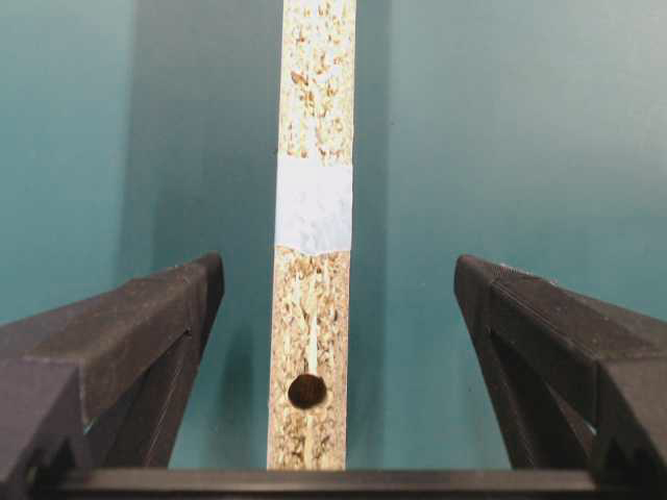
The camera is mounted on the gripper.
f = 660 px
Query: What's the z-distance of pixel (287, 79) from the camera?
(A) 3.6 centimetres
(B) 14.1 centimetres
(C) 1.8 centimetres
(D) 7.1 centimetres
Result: B
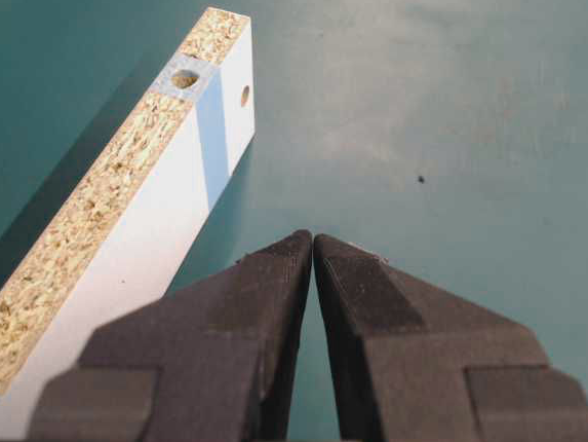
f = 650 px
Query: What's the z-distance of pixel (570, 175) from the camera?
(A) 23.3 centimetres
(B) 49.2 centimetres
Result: A
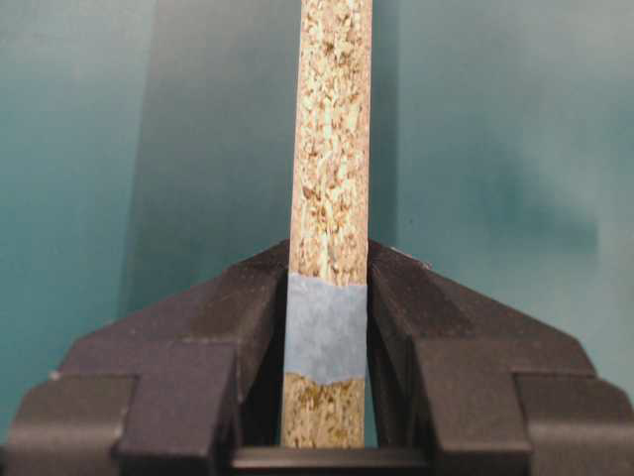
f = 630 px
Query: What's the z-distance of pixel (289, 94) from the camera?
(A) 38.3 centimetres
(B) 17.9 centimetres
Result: B
